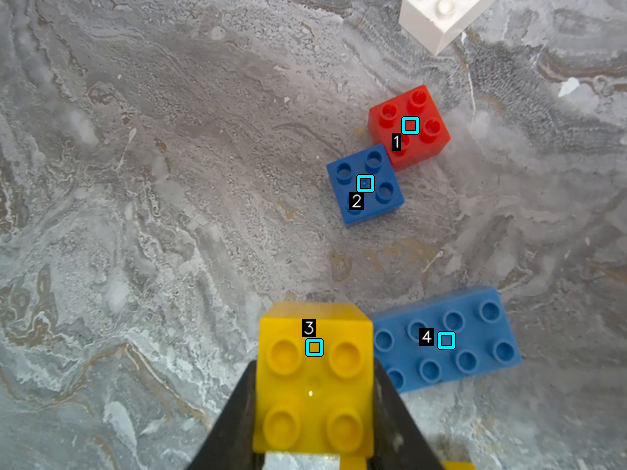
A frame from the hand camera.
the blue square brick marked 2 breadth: 3.3 cm
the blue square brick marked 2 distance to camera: 14.8 cm
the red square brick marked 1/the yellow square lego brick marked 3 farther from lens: The red square brick
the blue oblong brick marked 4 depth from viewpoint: 13.4 cm
